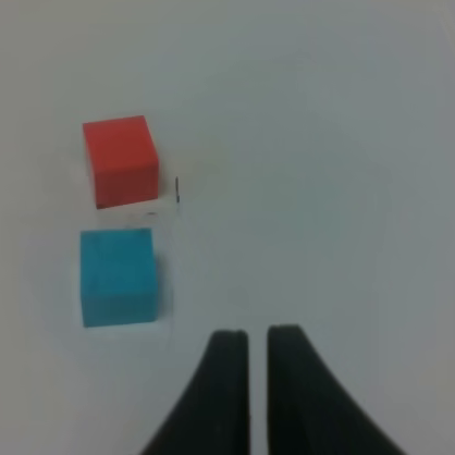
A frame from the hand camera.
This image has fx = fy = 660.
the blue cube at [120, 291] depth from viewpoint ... 14.0 inches
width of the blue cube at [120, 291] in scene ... 1.6 inches
